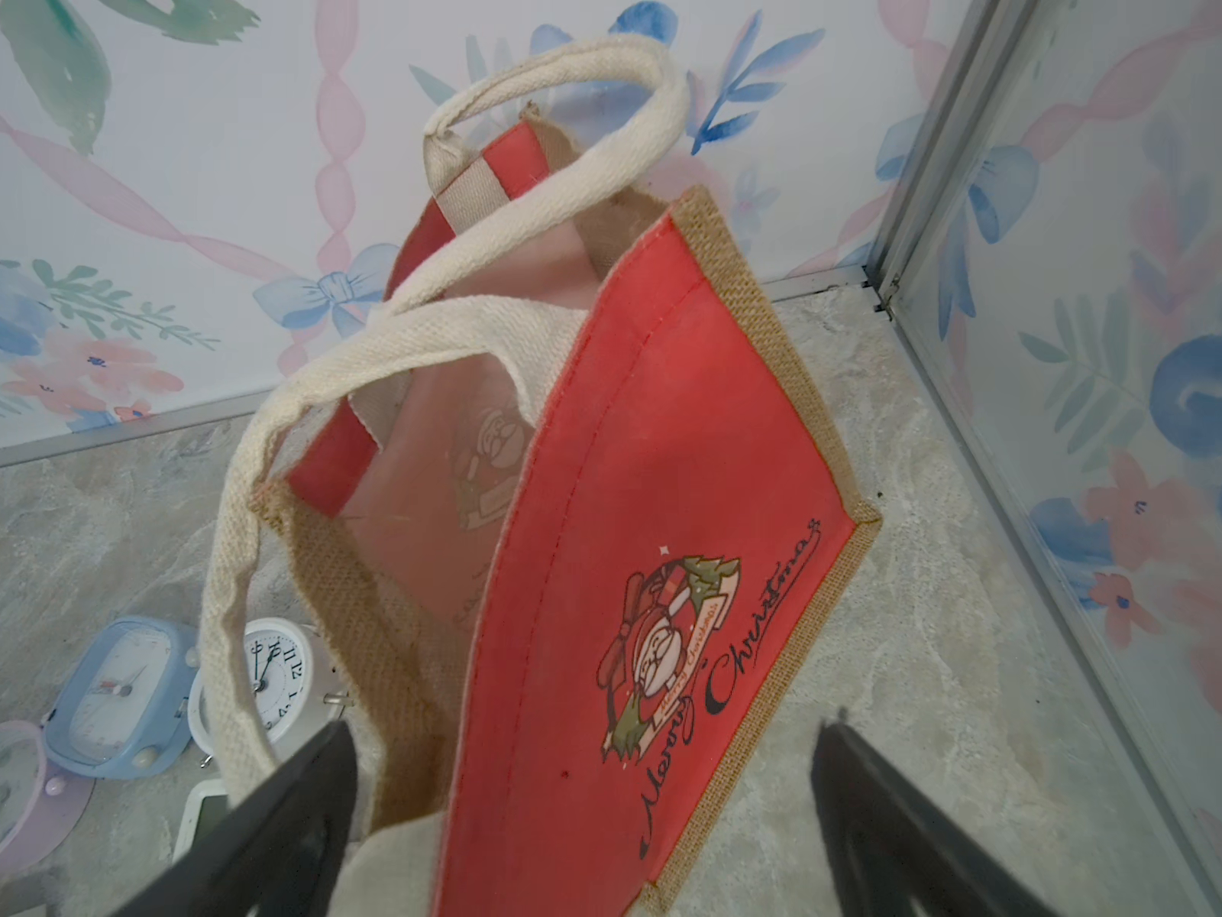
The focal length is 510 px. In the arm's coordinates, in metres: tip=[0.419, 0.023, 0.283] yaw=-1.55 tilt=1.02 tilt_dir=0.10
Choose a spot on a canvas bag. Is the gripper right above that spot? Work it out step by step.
Canvas bag: at (674, 477)
Where the gripper would land: (649, 780)
Gap right in the picture: about 0.019 m
Gap up in the picture: about 0.096 m
Picture right, in the arm's axes = (cos(yaw), sin(yaw)) = (cos(-1.55), sin(-1.55)) = (0.021, -1.000)
Picture up, in the arm's axes = (-sin(yaw), cos(yaw)) = (1.000, 0.021)
Move = gap right * picture right + gap up * picture up = 0.019 * (0.021, -1.000) + 0.096 * (1.000, 0.021) = (0.096, -0.017) m
New position = tip + move = (0.419, 0.023) + (0.096, -0.017) = (0.515, 0.006) m
Length of the move = sqrt(0.096^2 + (-0.017)^2) = 0.097 m
Lined up (within 0.02 m)? 0.097 >= 0.02, so no
